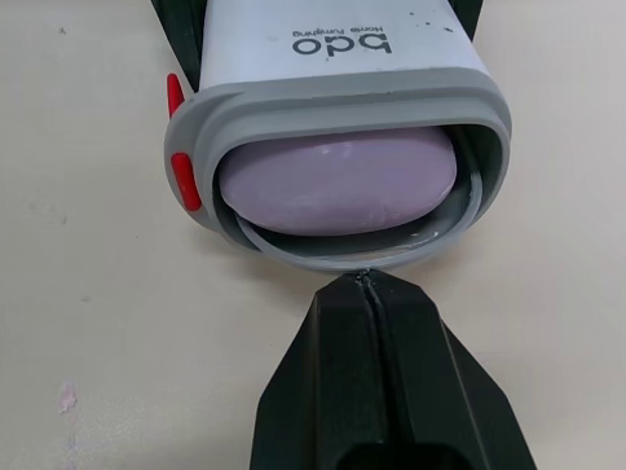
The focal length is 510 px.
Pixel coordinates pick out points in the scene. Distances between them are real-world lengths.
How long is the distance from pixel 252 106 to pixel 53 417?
0.261ft

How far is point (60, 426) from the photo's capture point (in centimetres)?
10.8

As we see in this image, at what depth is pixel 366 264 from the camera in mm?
108

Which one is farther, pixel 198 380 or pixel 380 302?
pixel 198 380

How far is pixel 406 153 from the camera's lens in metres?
0.103

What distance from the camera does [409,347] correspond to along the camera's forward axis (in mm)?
66

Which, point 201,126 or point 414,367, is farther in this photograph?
point 201,126

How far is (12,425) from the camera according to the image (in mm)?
107

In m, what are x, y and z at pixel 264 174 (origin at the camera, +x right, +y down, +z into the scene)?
(-0.010, -0.012, 0.104)

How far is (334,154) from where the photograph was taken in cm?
10.1

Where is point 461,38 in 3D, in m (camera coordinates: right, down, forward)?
(0.034, -0.045, 0.116)

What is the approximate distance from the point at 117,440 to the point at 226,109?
2.92 inches

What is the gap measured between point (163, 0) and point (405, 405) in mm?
121

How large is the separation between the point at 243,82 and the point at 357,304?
0.053 meters

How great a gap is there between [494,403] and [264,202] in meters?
0.060

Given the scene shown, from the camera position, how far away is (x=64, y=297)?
120 mm

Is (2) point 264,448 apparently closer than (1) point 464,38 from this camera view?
Yes

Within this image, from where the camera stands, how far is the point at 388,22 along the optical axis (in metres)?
0.117

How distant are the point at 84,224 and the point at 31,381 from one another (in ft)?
0.130

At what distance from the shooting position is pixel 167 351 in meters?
0.117

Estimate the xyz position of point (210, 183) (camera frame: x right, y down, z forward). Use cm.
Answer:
(-2.2, -1.1, 10.8)
